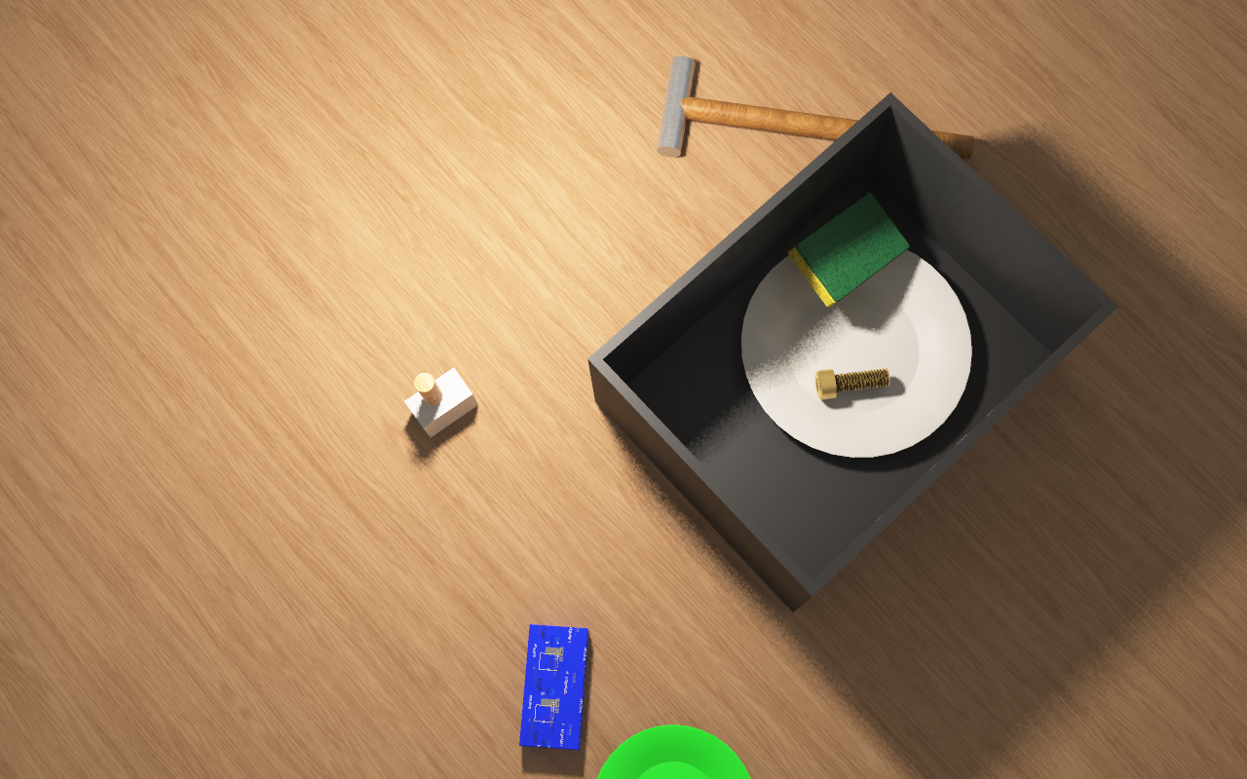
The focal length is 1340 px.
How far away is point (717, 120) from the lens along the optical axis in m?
1.472

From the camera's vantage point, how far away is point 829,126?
4.789ft

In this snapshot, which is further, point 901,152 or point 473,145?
point 473,145

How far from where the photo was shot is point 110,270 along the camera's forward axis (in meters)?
1.463

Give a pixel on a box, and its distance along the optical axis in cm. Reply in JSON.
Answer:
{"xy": [554, 686], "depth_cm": 132.0}

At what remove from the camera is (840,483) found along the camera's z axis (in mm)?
1386

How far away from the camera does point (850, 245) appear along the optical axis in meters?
1.380

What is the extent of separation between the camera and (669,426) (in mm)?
1404

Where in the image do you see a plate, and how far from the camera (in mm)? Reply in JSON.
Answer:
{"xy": [853, 338], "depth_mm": 1419}

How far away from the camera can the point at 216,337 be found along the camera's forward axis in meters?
1.441

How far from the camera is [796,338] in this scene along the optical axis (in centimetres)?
142.1

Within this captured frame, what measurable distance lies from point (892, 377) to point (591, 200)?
37.9 cm

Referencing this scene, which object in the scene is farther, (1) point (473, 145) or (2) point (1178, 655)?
(1) point (473, 145)

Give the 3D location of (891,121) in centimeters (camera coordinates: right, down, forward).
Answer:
(26.7, -26.7, 132.9)

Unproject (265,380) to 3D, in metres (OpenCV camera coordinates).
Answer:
(-0.383, -0.010, 1.428)

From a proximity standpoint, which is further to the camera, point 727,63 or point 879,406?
point 727,63

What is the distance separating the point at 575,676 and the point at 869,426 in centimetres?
39.7

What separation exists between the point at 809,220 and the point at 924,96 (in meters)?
0.202

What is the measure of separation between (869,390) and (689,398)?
18.9cm
